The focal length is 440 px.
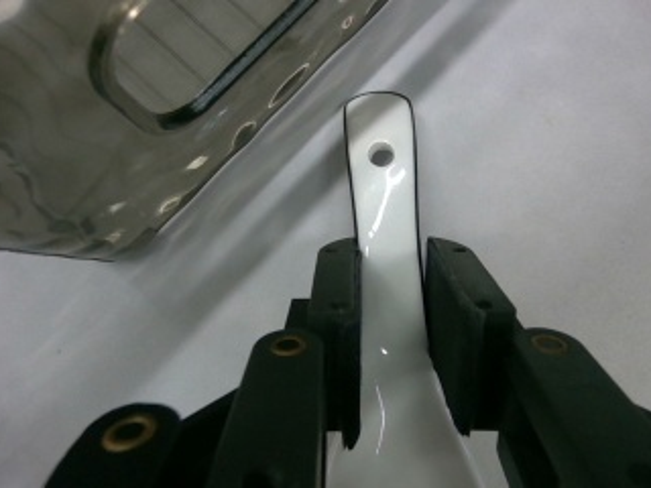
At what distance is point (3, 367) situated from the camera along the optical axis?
112mm

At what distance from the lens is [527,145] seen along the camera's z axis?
112mm

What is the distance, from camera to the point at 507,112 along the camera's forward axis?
0.373ft

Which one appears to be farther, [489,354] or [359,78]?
[359,78]

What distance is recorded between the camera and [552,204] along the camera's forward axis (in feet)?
0.362

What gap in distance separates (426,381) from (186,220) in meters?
0.070

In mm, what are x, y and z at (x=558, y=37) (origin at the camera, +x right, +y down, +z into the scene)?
(63, -56, 115)

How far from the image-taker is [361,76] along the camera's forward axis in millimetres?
116

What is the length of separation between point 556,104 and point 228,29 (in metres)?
0.087

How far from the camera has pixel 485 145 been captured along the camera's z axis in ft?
0.370

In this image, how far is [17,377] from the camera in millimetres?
111

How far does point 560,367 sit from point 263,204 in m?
0.078

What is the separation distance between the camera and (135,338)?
0.111 metres

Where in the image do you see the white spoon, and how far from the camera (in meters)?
[385,253], 0.086 meters

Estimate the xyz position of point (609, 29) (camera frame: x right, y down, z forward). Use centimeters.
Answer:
(7.8, -5.9, 11.5)

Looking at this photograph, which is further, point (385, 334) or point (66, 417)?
point (66, 417)

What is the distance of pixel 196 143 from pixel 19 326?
66mm

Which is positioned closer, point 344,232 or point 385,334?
point 385,334
